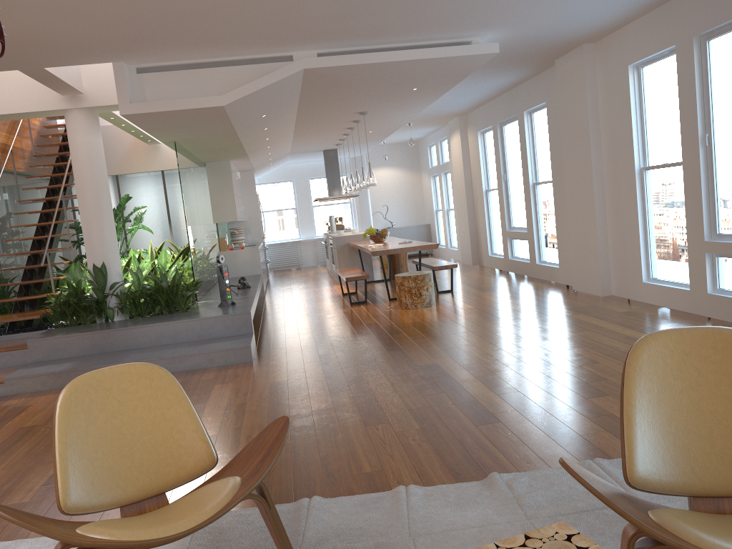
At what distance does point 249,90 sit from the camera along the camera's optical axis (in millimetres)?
5552

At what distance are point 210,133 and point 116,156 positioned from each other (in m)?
4.29

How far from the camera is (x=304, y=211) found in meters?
15.6

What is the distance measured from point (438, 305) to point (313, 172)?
8.68 m

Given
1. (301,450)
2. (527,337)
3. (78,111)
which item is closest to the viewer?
(301,450)

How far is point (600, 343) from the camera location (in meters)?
4.93

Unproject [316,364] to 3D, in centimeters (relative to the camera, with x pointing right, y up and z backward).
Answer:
(-41, -75, -528)

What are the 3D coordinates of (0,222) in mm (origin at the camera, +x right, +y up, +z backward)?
(-4668, 662, -8094)

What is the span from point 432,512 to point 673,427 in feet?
3.35

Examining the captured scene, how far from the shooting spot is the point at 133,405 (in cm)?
243

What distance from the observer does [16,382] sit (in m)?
5.41

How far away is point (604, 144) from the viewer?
6761 millimetres

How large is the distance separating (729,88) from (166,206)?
28.2 feet

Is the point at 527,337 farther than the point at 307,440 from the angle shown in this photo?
Yes

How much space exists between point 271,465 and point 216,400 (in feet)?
8.53

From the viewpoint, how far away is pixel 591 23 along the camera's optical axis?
5887 millimetres

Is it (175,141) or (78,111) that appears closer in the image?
(78,111)

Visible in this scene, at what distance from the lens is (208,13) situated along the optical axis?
4413 millimetres

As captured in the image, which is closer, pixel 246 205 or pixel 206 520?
pixel 206 520

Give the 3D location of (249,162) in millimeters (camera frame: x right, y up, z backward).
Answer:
(-2023, 1948, -11039)

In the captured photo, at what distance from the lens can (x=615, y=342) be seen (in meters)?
4.91

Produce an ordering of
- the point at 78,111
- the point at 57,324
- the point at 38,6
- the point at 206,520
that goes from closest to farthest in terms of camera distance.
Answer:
the point at 206,520 < the point at 38,6 < the point at 78,111 < the point at 57,324

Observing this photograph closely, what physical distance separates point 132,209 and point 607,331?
825 cm
